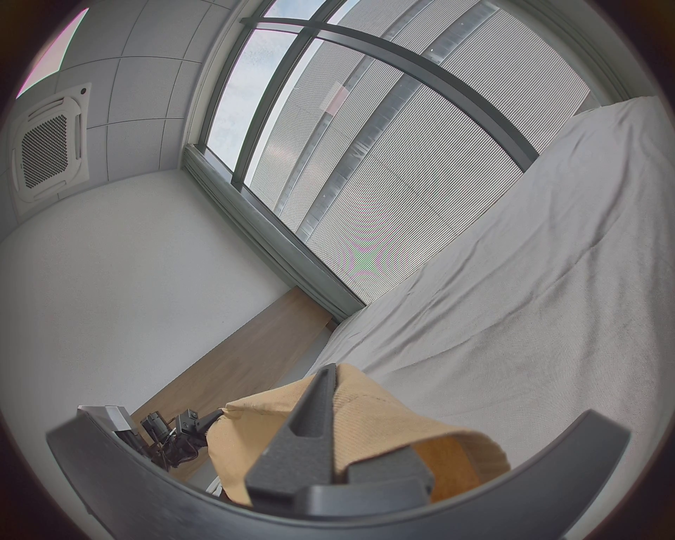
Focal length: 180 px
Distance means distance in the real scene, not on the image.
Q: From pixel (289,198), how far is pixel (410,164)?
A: 93.4 centimeters.
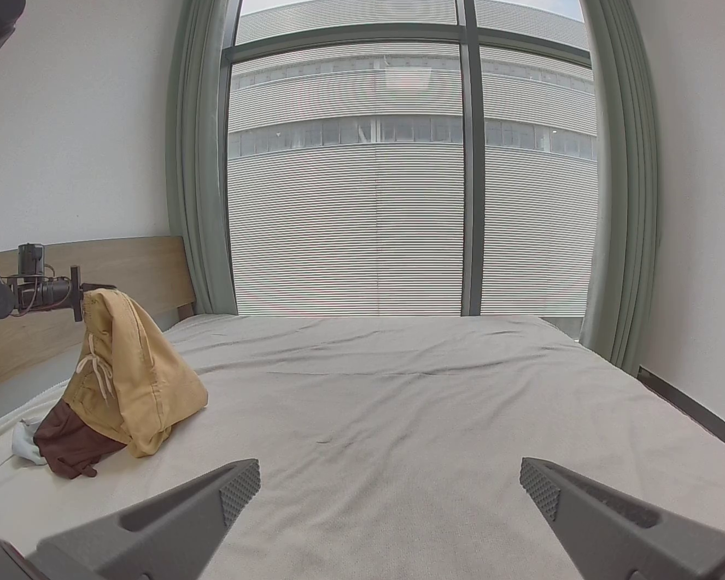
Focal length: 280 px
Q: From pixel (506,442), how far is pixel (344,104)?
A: 174.6 centimeters.
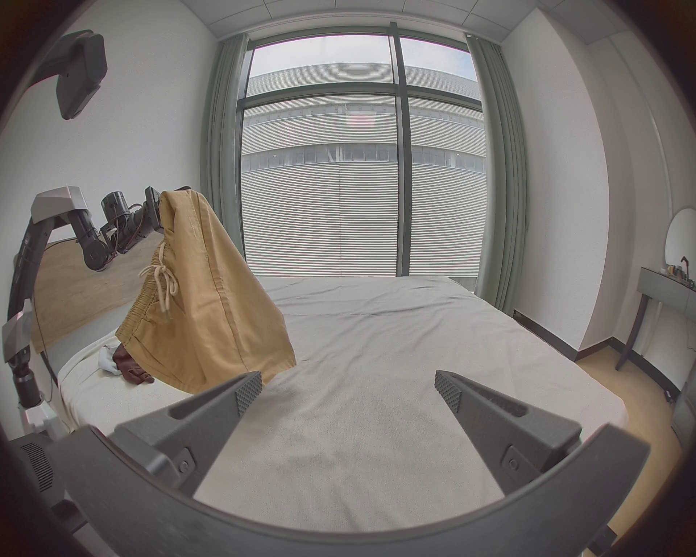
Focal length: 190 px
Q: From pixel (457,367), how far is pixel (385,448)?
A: 31.7 centimeters.
